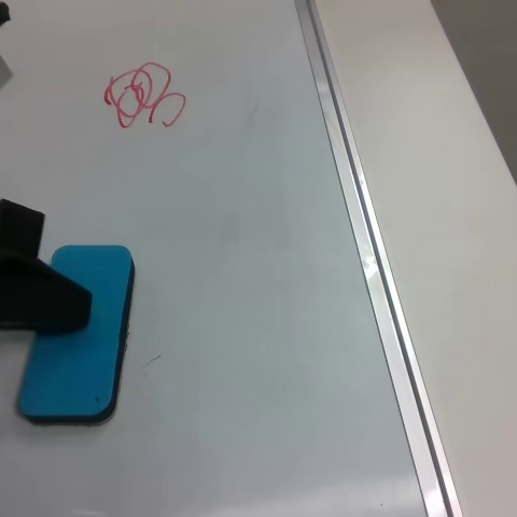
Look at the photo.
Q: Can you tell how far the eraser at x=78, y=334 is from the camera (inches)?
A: 16.0
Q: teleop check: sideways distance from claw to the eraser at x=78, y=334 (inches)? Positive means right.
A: -4.2
